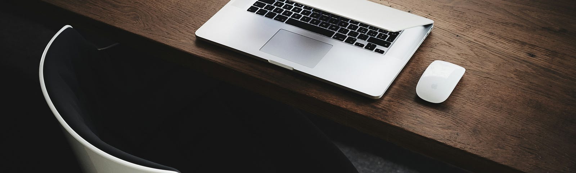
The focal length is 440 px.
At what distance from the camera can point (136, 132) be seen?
0.99 metres

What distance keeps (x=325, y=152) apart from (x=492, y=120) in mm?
333

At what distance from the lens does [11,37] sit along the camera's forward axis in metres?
2.10

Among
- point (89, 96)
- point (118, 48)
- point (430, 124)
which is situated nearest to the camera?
point (430, 124)

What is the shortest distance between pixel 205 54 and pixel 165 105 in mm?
261

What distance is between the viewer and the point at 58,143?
1656 millimetres

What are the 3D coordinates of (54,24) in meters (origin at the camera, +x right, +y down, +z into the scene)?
(-1.10, -0.29, 2.10)

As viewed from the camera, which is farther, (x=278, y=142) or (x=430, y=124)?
(x=278, y=142)

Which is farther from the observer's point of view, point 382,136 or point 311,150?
point 311,150

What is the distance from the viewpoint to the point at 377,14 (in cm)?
82

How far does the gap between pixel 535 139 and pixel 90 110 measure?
74 centimetres

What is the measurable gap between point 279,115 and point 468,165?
1.40 ft

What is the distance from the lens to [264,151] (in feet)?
3.11

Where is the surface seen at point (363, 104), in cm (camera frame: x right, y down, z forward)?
(13, 3, 74)

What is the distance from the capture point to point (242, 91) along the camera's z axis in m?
1.05

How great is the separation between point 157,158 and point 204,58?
0.87 ft

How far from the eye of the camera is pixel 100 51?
1009 millimetres

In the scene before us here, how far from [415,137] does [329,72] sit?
0.18 m

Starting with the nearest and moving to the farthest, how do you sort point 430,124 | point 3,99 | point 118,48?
point 430,124 → point 118,48 → point 3,99

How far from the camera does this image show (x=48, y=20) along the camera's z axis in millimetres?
2115

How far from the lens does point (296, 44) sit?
2.76 ft

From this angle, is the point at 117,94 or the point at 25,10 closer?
the point at 117,94

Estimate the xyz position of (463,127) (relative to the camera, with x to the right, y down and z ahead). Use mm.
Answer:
(275, 64, 697)
